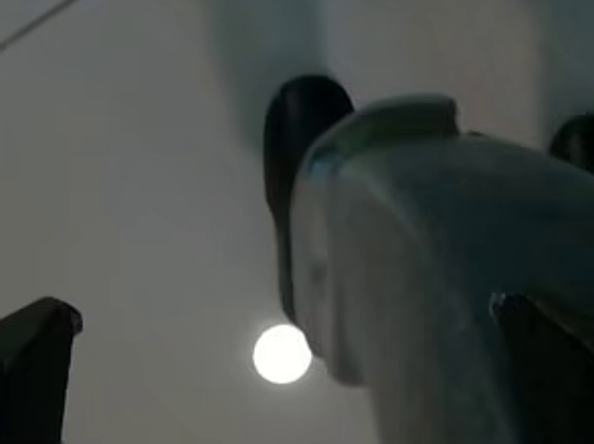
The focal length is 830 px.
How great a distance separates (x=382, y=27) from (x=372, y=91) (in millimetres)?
45

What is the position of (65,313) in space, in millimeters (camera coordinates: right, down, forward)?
(-31, 12, 108)

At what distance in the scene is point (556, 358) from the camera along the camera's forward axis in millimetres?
102

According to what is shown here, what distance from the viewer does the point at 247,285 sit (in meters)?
0.62

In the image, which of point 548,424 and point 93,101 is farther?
point 93,101

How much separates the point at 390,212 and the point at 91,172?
1.411ft

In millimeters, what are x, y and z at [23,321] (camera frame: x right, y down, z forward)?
(-33, 12, 99)

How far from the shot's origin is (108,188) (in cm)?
58.9

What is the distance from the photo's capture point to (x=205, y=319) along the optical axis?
0.62 m

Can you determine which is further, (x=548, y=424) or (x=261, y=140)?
(x=261, y=140)

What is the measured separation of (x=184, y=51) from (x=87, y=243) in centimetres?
15.6

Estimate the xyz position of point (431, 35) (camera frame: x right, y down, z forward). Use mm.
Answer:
(94, -131, 590)

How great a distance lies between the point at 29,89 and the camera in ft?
1.87

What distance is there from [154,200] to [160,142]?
43 mm

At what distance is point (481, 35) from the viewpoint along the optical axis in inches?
23.34

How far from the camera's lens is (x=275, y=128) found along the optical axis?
1.914 feet

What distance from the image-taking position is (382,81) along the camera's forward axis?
1.950 ft

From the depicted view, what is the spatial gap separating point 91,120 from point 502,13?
0.972ft

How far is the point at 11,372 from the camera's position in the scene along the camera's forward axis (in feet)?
0.28

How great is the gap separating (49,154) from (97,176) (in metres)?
0.04
